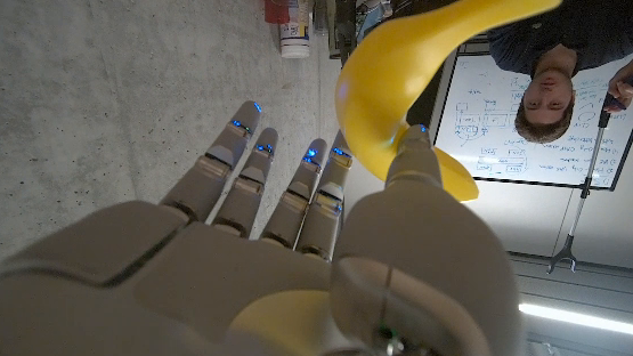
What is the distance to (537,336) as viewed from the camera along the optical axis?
56.86 inches

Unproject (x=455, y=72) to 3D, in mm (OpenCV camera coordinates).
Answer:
(919, -643, 1670)

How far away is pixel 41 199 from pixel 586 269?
113.51 inches

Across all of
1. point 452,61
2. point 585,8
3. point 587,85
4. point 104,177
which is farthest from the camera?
point 587,85

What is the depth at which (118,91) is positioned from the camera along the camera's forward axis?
417 millimetres

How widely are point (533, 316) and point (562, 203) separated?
0.87m

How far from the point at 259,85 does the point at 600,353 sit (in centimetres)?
210.9

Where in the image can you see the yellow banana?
(415, 79)

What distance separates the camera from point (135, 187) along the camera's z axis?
454 mm

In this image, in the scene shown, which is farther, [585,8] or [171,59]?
[585,8]

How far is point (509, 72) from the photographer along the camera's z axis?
63.18 inches

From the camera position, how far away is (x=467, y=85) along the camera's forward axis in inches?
66.04

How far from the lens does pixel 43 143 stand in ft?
1.09

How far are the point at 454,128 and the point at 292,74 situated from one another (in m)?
1.29

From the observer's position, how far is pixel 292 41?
887mm

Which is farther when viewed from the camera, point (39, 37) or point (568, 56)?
point (568, 56)

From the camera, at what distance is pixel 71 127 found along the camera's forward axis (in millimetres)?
359

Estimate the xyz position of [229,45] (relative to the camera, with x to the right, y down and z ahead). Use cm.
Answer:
(-23.0, -32.7, 67.8)
